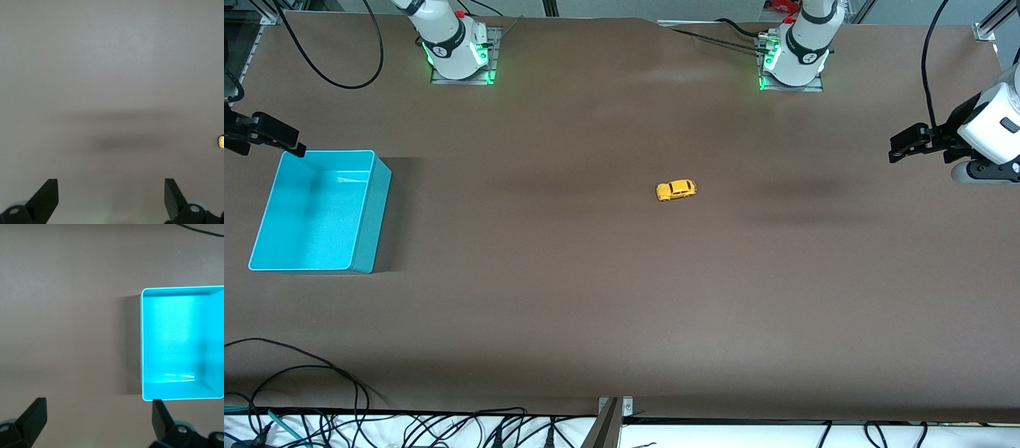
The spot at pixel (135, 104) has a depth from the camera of 22.2 inches.
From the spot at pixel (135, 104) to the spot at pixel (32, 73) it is 13.1 inches.
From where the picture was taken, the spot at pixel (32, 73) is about 22.4 inches away.
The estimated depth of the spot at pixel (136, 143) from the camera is 23.2 inches.
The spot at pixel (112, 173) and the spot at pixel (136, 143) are 5.4 inches apart.
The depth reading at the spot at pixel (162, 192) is 24.4 inches.
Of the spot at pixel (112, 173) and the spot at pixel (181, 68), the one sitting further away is the spot at pixel (112, 173).
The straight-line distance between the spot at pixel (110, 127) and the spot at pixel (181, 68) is 11.2 inches.
